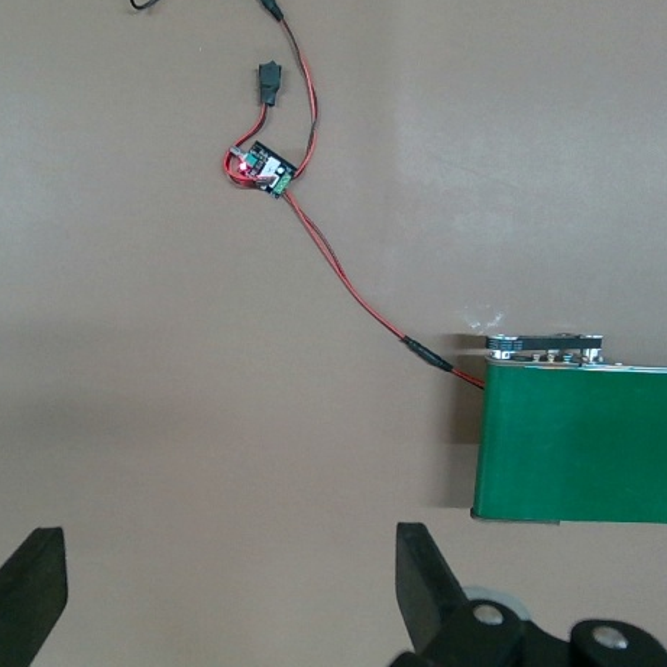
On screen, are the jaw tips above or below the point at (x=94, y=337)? below
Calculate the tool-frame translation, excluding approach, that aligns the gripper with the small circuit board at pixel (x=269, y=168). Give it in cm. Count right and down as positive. (1.0, -18.0)
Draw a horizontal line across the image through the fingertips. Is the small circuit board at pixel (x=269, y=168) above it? yes
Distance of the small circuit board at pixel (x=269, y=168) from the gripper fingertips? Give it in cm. 43.4
